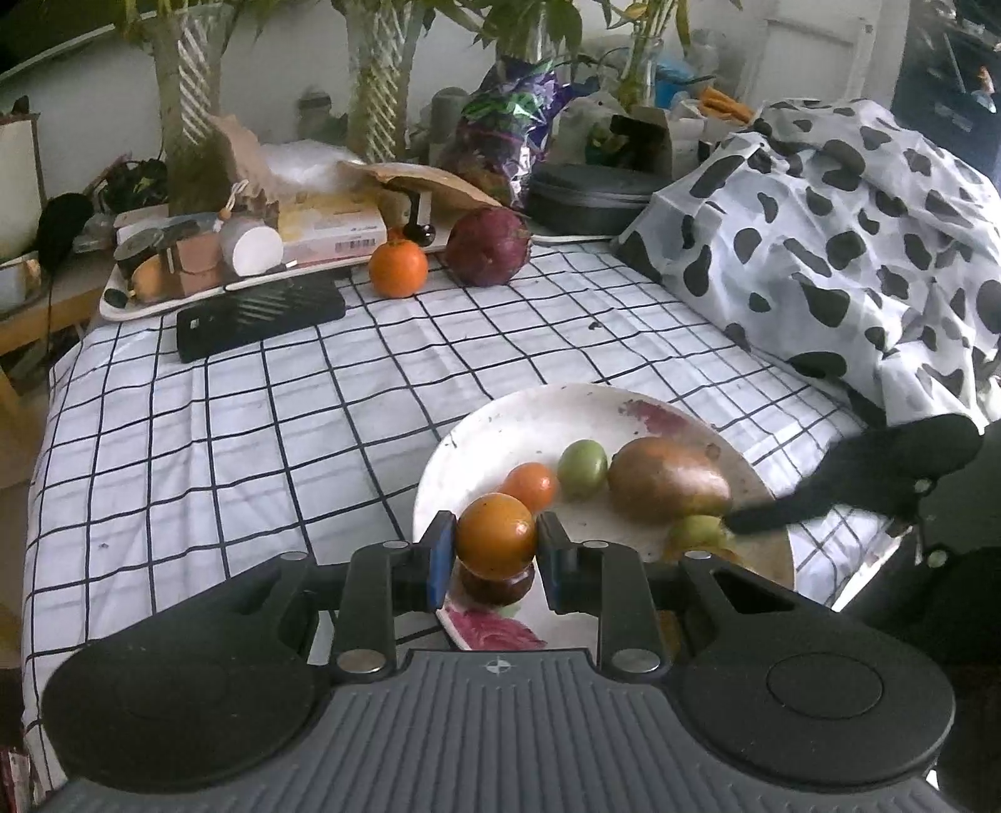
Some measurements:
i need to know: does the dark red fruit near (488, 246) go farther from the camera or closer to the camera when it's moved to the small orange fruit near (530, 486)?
Closer.
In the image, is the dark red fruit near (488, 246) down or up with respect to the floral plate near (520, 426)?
Up.
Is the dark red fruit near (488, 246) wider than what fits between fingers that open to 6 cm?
Yes.
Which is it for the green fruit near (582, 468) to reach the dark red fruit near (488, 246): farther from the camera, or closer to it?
Farther.
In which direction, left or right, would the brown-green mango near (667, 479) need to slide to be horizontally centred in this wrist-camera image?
Left.
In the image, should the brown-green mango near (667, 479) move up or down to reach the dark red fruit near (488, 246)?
Up.
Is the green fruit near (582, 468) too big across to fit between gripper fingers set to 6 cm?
No.
